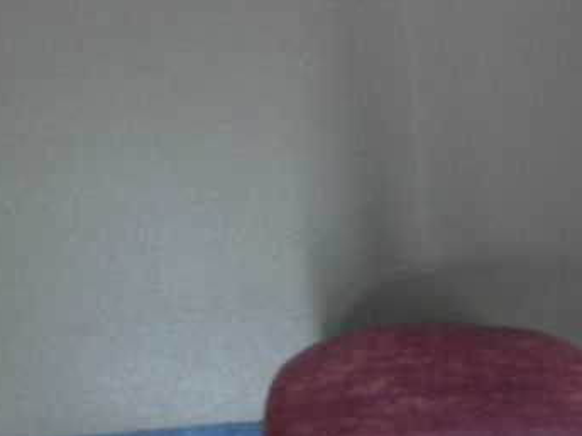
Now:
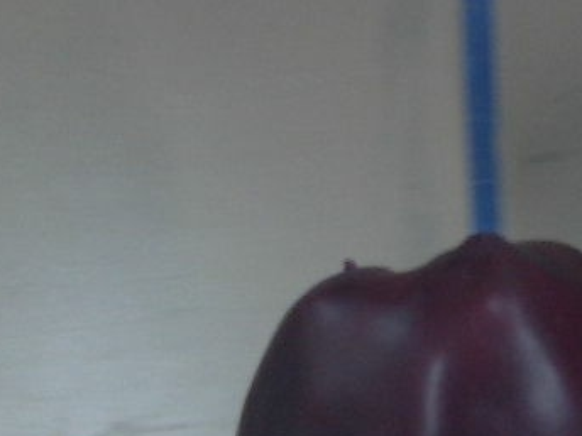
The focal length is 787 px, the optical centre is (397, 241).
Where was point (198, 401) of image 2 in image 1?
out of view
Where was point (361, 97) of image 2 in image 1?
out of view
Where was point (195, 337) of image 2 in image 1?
out of view
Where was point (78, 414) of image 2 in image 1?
out of view
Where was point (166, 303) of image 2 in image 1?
out of view
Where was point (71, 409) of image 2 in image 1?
out of view
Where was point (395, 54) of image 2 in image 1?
out of view
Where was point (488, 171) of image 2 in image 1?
out of view
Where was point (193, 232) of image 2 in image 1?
out of view
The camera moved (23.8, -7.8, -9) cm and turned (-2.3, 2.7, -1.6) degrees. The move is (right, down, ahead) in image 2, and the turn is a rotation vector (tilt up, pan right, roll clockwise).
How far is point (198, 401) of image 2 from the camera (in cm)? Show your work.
Same point in image 1: out of view, so can't triangulate
Estimated depth ≈ 26.8 cm
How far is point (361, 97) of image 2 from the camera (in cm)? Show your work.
Same point in image 1: out of view, so can't triangulate
Estimated depth ≈ 25.0 cm
